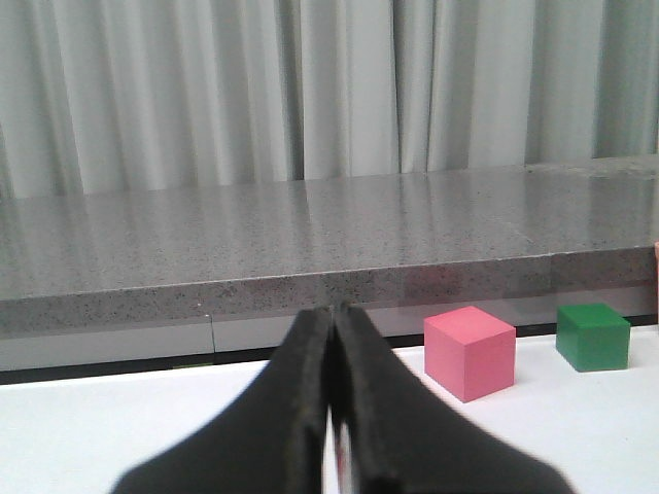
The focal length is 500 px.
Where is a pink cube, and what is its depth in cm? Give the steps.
Location: (471, 353)
Edges: (469, 306), (471, 400)
Size in the image = √((471 − 469)² + (400 − 306)²) = 94 px
Real size ≈ 9.2 cm
Depth = focal length × real size / size in the image = 500 × 9.2 / 94 = 48.9 cm
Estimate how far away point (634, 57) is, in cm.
114.7
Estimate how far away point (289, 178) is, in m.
1.158
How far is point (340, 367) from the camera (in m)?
0.104
